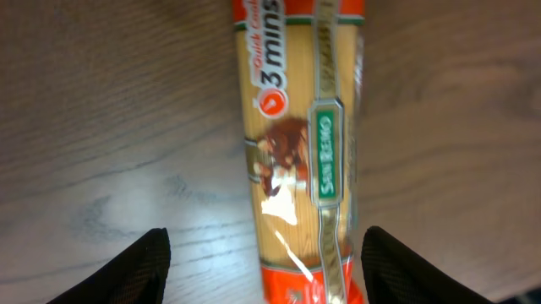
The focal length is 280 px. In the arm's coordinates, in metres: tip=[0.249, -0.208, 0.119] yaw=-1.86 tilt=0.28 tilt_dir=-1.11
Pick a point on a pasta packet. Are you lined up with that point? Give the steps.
Pasta packet: pixel (296, 34)
Where the gripper would land: (235, 155)
Gap right in the picture: about 0.034 m
Gap up in the picture: about 0.085 m
Picture right, in the arm's axes = (cos(yaw), sin(yaw)) = (cos(-1.86), sin(-1.86)) = (-0.285, -0.958)
Picture up, in the arm's axes = (-sin(yaw), cos(yaw)) = (0.958, -0.285)
Move = gap right * picture right + gap up * picture up = 0.034 * (-0.285, -0.958) + 0.085 * (0.958, -0.285) = (0.072, -0.057) m
New position = tip + move = (0.249, -0.208) + (0.072, -0.057) = (0.321, -0.265) m
Distance to move = sqrt(0.072^2 + (-0.057)^2) = 0.092 m
Lined up (within 0.02 m)? 0.092 >= 0.02, so no
